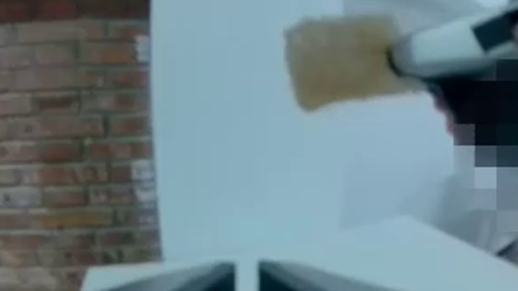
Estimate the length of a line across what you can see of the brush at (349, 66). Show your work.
Actual size ~ 5.5 cm
Edges: (339, 17), (356, 100)
Apparent size = sqrt((356 - 339)**2 + (100 - 17)**2) = 85 px
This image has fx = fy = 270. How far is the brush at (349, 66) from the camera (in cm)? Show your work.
Distance from the camera = focal length * actual size / apparent size = 270 * 5.5 / 85 = 17.5 cm
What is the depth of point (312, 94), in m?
0.17
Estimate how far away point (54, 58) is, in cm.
56.4
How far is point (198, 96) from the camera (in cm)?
49.1
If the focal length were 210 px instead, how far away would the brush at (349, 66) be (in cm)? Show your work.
Distance from the camera = focal length * actual size / apparent size = 210 * 5.5 / 85 = 13.6 cm
